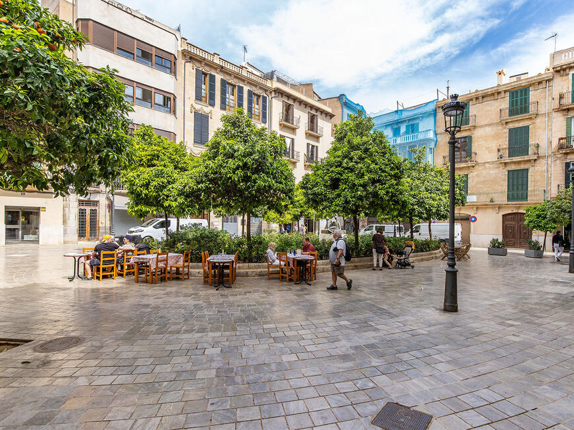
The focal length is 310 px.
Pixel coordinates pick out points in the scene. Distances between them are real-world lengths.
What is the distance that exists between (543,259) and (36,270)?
79.0 ft

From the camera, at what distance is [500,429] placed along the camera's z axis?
107 inches

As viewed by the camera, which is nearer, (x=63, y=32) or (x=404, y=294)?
(x=63, y=32)

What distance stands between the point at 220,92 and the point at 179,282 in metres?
21.5

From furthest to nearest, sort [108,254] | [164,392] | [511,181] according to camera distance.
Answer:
[511,181] > [108,254] > [164,392]

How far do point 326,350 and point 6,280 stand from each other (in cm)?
987

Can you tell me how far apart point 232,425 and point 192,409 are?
490 mm

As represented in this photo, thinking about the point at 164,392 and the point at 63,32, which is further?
the point at 63,32

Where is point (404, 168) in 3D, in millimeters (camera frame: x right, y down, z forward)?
(5406, -2132, 13847)

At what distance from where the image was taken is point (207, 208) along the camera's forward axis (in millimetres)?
10939

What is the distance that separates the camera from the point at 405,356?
424 cm

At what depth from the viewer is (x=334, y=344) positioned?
15.3 feet

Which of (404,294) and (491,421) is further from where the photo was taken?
(404,294)

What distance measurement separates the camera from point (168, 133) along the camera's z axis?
23.2m

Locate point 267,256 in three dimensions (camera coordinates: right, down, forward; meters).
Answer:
(-0.61, 1.36, 10.13)

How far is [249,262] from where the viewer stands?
10782mm

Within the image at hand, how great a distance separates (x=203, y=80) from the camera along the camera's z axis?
84.7ft

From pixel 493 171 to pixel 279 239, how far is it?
2344 centimetres

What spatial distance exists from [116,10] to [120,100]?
21845 mm

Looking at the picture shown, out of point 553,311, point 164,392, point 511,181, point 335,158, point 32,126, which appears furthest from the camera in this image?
point 511,181

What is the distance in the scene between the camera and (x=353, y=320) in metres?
5.79

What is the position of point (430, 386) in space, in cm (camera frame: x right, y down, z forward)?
(166, 197, 347)

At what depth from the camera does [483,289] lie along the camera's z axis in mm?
8686
